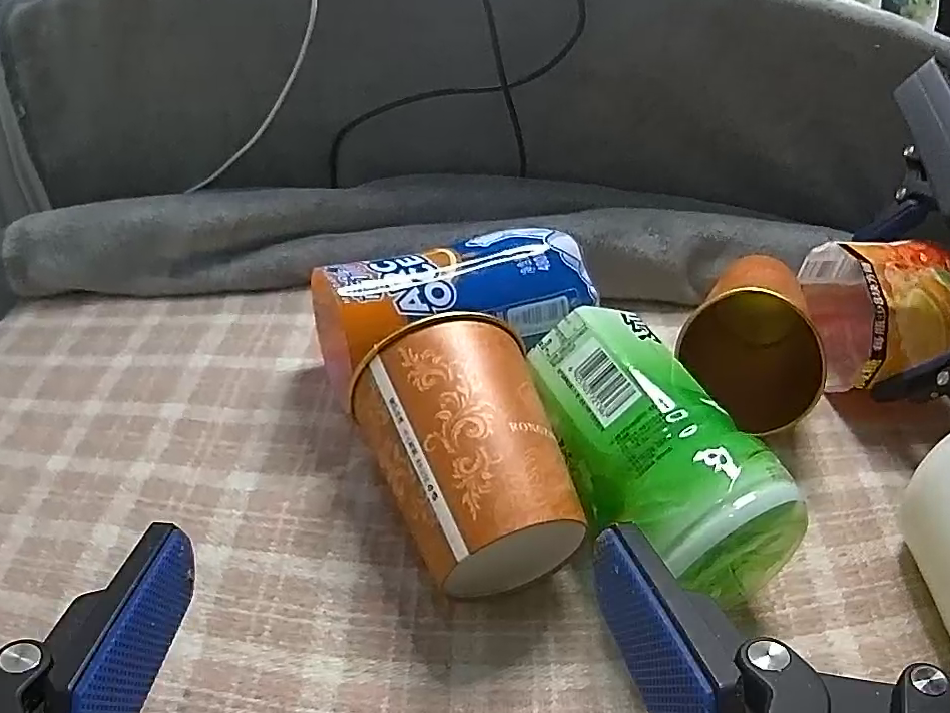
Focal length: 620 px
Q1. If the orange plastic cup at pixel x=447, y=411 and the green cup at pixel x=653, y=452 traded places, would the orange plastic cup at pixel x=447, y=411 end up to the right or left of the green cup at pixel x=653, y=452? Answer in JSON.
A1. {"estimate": "right"}

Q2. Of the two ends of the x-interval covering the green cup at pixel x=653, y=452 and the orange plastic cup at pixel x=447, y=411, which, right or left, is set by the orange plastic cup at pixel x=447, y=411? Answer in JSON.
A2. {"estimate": "left"}

